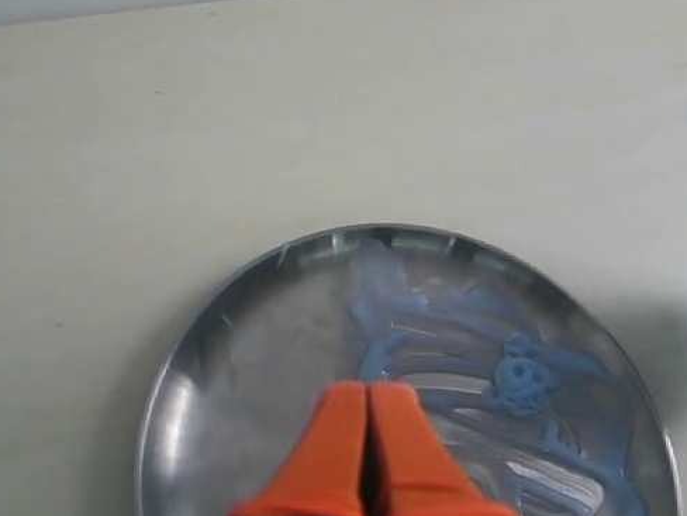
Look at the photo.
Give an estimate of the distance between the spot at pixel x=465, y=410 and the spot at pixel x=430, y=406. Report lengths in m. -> ~0.019 metres
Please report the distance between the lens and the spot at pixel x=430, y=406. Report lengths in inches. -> ~14.1 inches
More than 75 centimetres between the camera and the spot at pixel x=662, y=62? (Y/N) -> N
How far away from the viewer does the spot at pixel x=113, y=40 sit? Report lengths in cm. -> ~47.7 centimetres
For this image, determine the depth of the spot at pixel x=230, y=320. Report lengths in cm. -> ~36.3 centimetres
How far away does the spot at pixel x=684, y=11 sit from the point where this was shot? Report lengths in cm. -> ~58.4 centimetres
